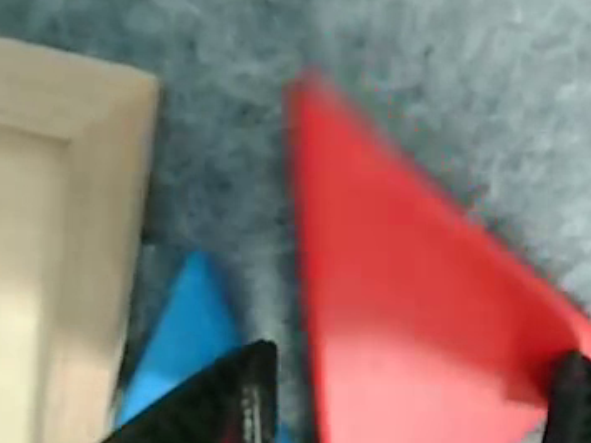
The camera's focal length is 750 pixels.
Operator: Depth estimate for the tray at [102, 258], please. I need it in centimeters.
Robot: Depth: 11.4 cm.
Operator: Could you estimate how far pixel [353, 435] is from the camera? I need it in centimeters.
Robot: About 11.9 cm.
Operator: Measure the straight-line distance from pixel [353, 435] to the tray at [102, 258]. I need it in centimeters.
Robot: Roughly 4.8 cm in a straight line.
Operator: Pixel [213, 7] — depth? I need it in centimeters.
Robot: Depth: 10.6 cm.
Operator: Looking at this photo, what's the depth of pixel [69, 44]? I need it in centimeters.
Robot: Close to 10.9 cm.
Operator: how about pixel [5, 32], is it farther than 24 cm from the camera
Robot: no
